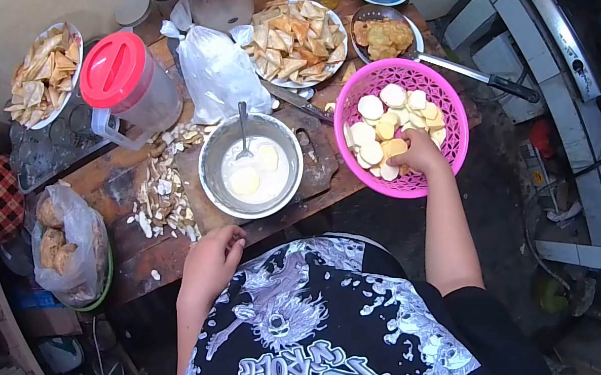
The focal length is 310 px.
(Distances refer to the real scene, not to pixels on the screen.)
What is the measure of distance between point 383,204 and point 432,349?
1209 mm

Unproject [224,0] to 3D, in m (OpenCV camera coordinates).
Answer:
(-0.152, -0.348, 0.502)

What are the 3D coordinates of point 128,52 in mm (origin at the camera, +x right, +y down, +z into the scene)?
(-277, -202, 402)

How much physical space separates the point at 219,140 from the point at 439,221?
39.7 cm

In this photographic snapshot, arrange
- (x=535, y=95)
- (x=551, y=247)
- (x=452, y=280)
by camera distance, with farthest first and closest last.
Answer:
(x=551, y=247) → (x=535, y=95) → (x=452, y=280)

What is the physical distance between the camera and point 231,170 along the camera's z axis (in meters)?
0.582

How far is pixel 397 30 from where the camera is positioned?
1.813ft

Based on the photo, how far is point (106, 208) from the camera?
0.612 m

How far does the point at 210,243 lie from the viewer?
1.457 ft

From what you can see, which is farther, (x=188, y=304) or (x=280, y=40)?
(x=280, y=40)

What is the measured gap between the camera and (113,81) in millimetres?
399

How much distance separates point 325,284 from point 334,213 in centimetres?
107.0

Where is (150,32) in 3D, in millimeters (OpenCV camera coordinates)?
(-352, -341, 586)

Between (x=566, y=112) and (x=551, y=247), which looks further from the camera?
(x=551, y=247)

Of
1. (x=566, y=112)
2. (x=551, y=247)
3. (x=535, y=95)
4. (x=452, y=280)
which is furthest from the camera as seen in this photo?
(x=551, y=247)

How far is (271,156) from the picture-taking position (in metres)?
0.589

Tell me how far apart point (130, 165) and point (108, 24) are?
0.374 meters

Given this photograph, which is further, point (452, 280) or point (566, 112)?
point (566, 112)

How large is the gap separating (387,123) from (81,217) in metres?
0.629

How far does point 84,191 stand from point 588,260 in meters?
2.067

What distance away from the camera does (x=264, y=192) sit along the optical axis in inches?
22.97

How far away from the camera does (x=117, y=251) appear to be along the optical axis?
60.1 centimetres

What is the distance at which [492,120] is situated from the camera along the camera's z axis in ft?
4.609
